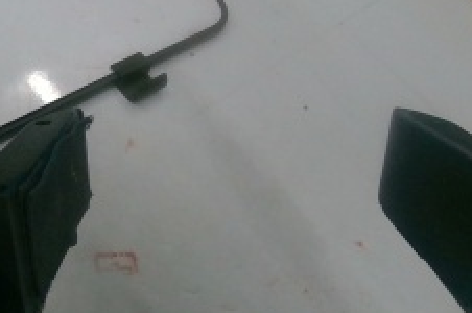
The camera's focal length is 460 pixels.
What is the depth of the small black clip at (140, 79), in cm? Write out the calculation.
True size ~ 1.8 cm
Opposite edges: (129, 56), (147, 94)
Apparent size = sqrt((147 - 129)**2 + (94 - 56)**2) = 42 px
Depth = focal length * true size / apparent size = 460 * 1.8 / 42 = 19.7 cm
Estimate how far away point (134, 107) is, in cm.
18.5
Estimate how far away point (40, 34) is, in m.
0.186
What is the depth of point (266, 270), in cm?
16.6
